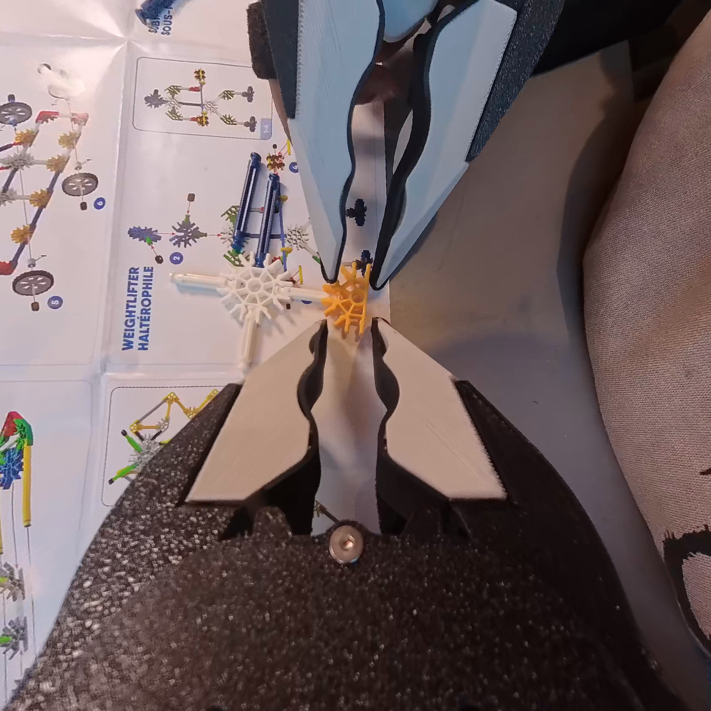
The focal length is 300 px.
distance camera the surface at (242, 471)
~6.8 centimetres
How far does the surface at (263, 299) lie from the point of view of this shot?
~15.7 centimetres
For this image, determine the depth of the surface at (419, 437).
~7.8 centimetres
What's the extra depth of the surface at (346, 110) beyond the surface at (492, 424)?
~2.2 centimetres
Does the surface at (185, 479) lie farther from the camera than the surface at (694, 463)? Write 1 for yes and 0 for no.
0
